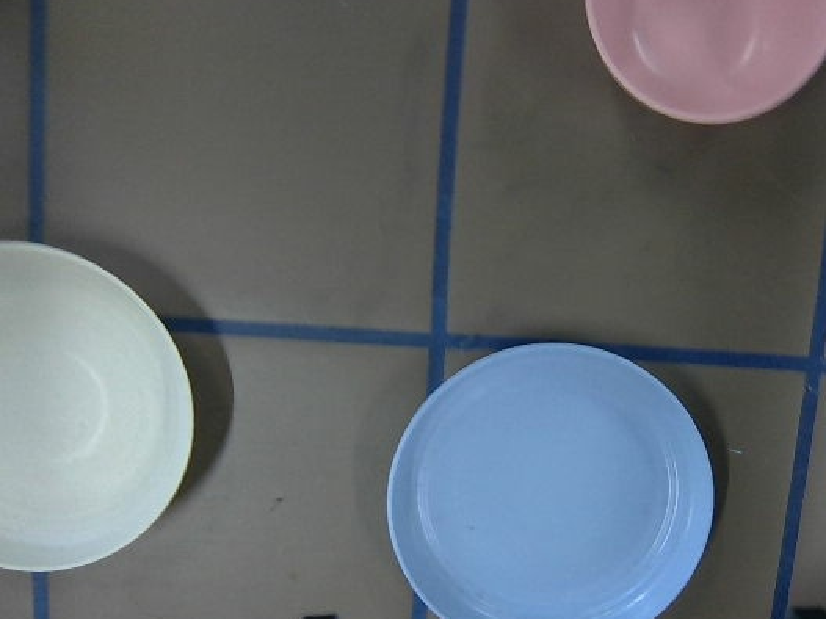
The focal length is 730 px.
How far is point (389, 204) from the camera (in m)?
0.443
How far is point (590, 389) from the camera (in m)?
0.454
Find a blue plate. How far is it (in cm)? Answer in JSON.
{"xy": [552, 492], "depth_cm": 46.9}
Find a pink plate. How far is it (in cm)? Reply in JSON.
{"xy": [709, 57], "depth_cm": 42.4}
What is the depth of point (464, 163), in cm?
44.0
